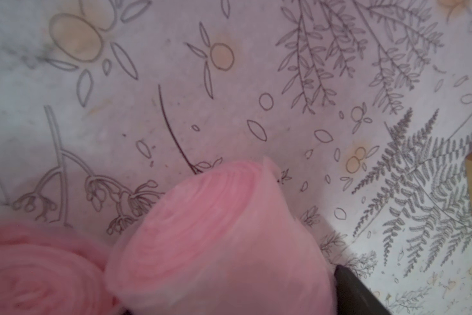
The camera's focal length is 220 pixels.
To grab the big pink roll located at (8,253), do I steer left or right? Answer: Left.
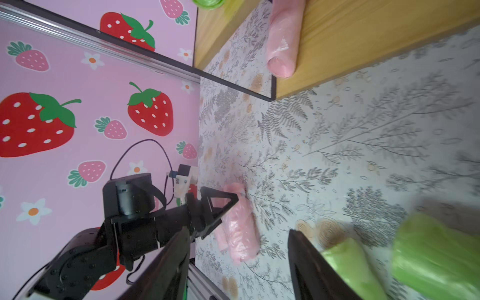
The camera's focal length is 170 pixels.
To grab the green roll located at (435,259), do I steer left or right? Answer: Right.
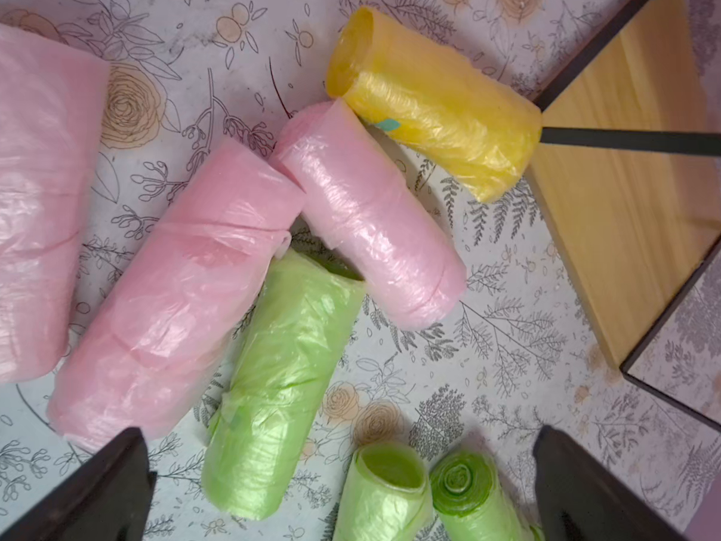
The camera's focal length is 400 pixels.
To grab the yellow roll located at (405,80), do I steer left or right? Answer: Right.
